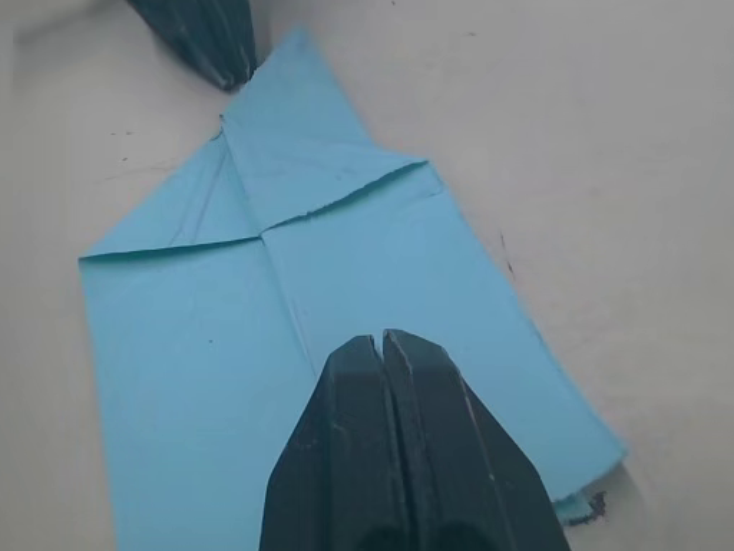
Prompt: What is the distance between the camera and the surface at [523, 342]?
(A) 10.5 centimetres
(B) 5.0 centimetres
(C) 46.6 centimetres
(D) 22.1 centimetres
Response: A

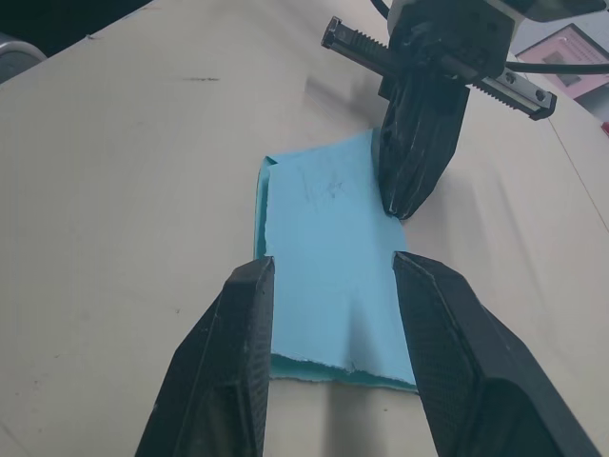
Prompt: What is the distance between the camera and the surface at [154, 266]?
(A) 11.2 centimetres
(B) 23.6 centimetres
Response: A

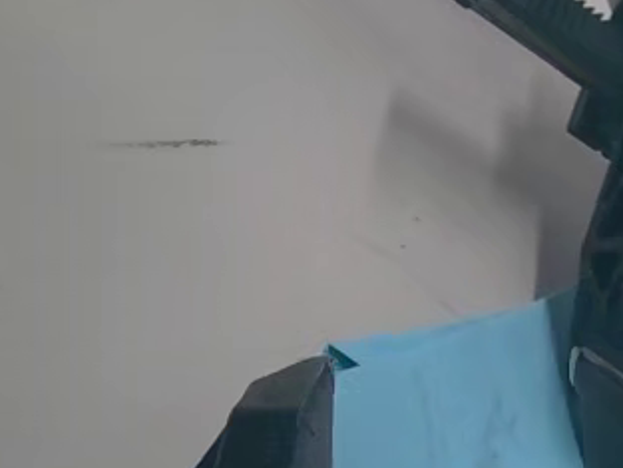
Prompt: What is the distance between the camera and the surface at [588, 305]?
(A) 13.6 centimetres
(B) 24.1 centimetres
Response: A

